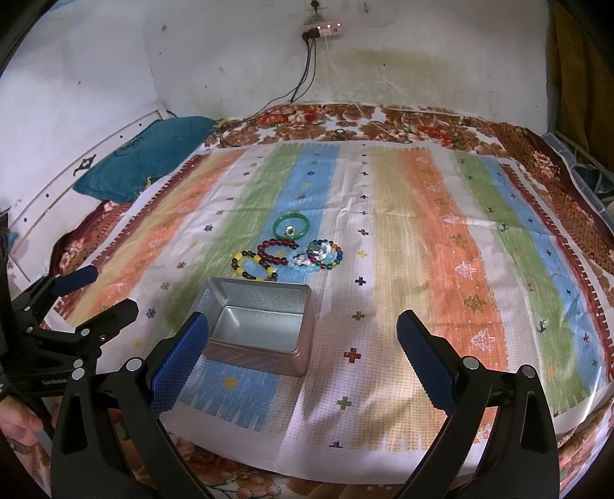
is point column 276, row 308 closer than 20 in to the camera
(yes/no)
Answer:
Yes
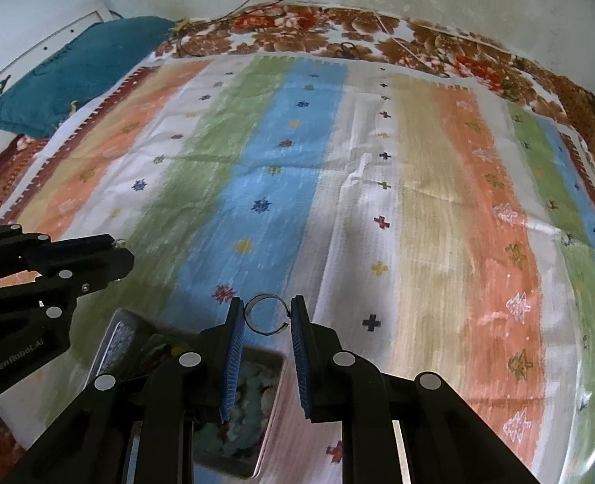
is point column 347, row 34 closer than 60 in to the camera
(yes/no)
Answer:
Yes
